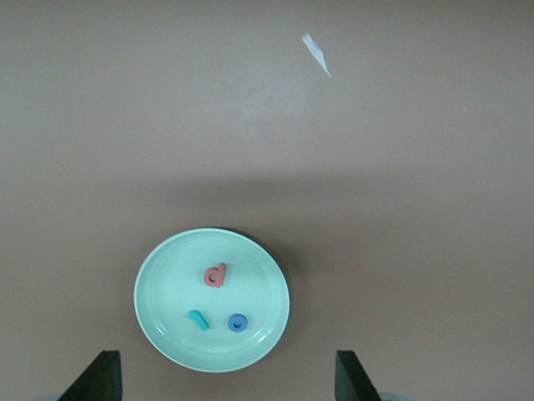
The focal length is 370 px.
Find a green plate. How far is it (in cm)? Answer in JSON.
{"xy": [172, 289], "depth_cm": 48.8}
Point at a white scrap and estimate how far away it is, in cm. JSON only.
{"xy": [307, 39], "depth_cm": 41.9}
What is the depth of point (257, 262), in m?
0.47
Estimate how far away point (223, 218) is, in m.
0.47
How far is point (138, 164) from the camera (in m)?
0.46
